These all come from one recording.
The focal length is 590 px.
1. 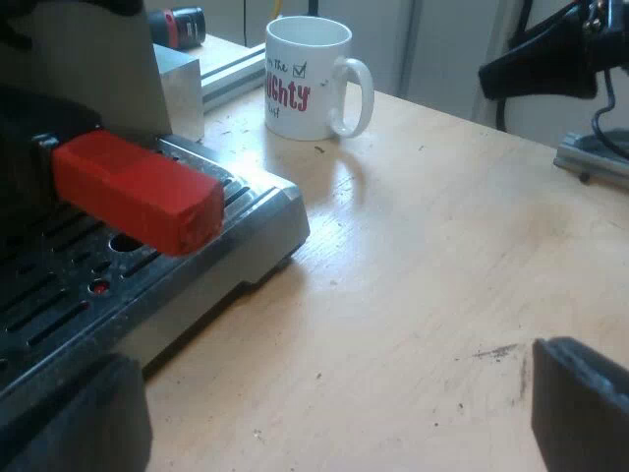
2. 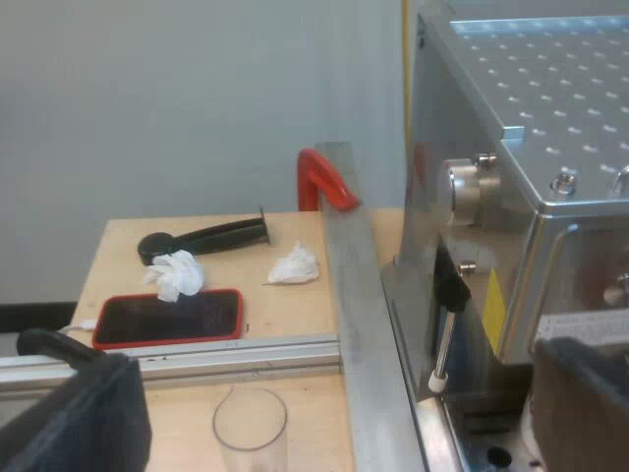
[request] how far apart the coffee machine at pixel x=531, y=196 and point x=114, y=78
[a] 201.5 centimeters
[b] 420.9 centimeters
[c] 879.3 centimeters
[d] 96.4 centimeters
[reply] [d] 96.4 centimeters
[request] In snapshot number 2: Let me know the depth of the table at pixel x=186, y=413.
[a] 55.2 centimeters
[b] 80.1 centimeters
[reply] [a] 55.2 centimeters
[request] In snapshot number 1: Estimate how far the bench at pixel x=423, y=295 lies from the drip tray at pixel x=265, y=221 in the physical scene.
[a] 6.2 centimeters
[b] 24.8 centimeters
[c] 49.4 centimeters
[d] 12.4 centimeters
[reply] [d] 12.4 centimeters
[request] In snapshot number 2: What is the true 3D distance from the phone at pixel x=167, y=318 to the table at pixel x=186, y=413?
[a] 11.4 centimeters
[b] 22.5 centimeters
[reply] [a] 11.4 centimeters
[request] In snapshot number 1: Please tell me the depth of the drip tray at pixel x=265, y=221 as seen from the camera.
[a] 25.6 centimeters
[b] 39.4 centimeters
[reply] [b] 39.4 centimeters
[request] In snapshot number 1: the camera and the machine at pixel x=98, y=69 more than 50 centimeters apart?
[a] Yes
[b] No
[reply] [b] No
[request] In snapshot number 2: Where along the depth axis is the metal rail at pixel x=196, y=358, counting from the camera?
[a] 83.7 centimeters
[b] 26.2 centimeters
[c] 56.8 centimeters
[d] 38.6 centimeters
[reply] [c] 56.8 centimeters
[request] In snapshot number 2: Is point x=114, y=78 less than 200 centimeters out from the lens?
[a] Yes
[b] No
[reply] [a] Yes
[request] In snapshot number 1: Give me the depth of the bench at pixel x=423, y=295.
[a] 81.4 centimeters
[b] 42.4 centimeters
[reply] [b] 42.4 centimeters
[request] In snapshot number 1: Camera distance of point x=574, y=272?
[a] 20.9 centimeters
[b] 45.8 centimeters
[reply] [b] 45.8 centimeters
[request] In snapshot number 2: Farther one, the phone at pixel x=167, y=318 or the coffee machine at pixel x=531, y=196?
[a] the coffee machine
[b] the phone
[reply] [b] the phone
